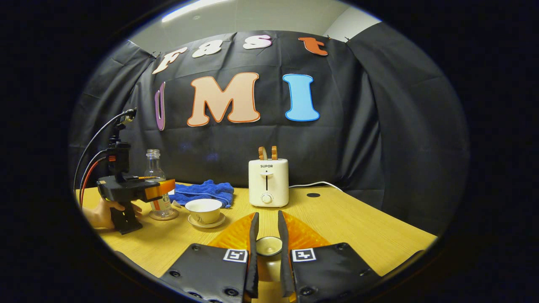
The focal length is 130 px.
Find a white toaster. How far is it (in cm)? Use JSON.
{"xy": [268, 171], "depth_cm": 39.2}
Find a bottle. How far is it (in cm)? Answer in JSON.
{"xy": [161, 207], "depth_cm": 23.9}
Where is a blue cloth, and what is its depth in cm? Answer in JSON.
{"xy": [208, 190], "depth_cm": 40.2}
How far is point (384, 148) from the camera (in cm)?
51.0
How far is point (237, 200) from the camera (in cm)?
48.4
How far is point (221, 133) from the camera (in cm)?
61.6
